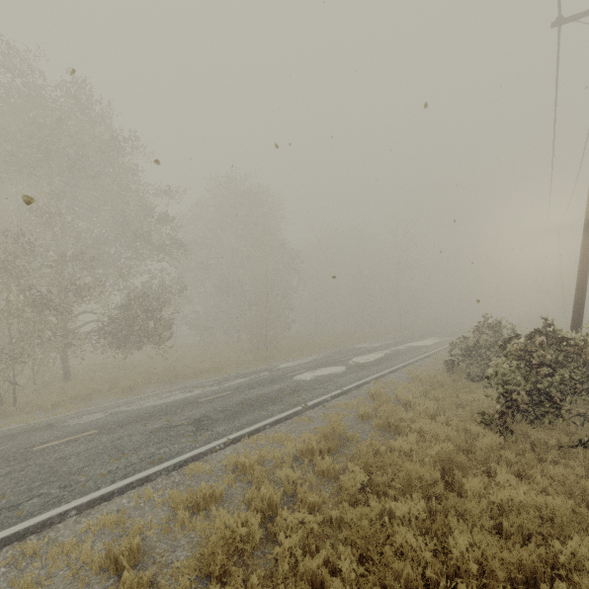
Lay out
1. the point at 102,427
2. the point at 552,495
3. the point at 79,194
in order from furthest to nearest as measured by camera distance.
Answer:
the point at 79,194 > the point at 102,427 > the point at 552,495

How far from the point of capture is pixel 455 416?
8846 mm

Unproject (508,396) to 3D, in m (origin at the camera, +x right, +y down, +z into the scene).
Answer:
(4.93, 2.38, 7.29)

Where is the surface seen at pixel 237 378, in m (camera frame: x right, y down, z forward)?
(-2.92, 4.33, 16.12)

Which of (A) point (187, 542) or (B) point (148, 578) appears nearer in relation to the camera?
(B) point (148, 578)

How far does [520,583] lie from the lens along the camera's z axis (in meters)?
3.92

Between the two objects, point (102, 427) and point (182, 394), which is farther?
point (182, 394)

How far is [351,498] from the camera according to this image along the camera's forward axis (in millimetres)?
5736

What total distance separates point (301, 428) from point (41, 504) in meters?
6.11

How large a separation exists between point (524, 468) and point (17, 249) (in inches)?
779

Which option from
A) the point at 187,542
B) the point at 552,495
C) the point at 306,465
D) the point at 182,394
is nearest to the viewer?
the point at 187,542

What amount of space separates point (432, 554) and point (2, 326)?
1697 centimetres

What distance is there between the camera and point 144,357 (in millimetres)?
27175

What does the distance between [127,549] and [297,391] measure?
868 centimetres

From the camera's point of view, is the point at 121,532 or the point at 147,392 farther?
the point at 147,392

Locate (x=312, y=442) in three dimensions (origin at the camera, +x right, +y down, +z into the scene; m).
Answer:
(0.43, 3.48, 7.33)

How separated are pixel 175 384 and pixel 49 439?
7.66 m

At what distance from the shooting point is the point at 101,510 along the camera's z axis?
5.78 metres

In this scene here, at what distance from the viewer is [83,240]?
63.3 feet

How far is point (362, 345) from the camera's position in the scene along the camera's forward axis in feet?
87.6

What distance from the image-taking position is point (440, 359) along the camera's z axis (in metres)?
19.0
